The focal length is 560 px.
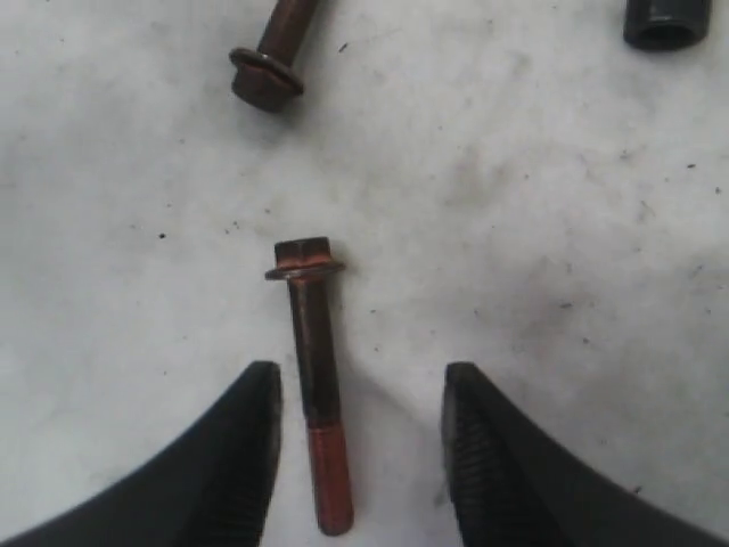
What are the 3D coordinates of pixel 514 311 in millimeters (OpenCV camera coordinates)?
(38, 16, 143)

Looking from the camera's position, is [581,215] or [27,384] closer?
[581,215]

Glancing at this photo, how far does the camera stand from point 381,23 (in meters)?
0.152

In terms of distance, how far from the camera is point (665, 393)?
0.136 meters

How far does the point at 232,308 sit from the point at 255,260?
0.048ft

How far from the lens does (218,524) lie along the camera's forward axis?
0.070 m

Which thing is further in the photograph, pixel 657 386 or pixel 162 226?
pixel 162 226

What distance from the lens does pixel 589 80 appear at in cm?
14.2

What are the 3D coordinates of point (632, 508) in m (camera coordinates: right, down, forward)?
(0.033, 0.032, 0.068)

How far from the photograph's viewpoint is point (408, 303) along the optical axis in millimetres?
147

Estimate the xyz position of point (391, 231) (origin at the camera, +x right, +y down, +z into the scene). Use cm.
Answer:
(0.7, -0.4, 14.9)

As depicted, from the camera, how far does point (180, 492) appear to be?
7.0 centimetres

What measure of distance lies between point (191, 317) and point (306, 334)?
0.038 m

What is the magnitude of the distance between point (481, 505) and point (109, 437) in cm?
11.4

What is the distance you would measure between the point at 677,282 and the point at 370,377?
79 millimetres

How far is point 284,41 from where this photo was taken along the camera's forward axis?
146 millimetres

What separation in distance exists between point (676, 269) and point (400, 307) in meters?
0.068

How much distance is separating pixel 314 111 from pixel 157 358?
0.269ft

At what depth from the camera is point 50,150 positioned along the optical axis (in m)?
0.166

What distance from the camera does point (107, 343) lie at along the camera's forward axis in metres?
0.161
